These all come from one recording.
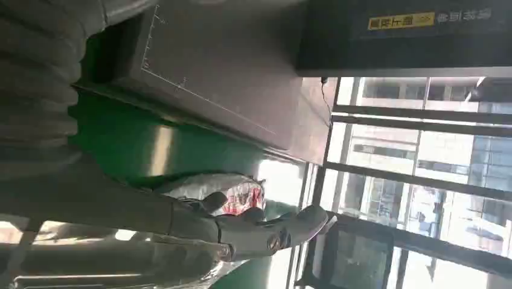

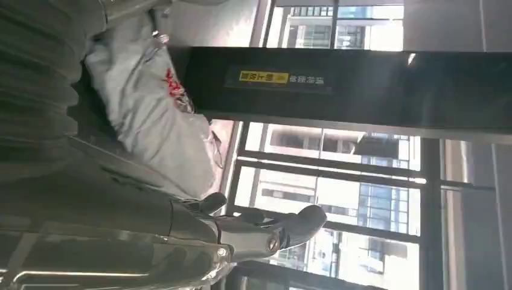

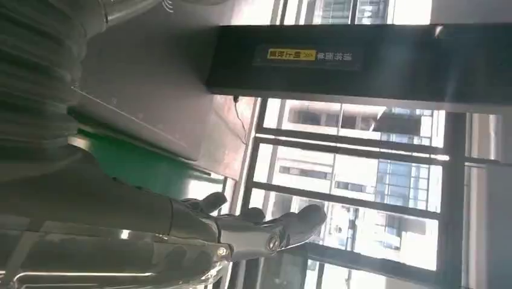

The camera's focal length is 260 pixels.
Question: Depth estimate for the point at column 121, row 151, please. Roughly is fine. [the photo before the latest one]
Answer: About 15 in.

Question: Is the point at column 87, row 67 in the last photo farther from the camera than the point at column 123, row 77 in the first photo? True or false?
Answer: True.

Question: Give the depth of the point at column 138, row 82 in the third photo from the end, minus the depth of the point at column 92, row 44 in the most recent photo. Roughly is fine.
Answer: -2 in.

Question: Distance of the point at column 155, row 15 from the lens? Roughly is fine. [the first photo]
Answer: About 8 in.

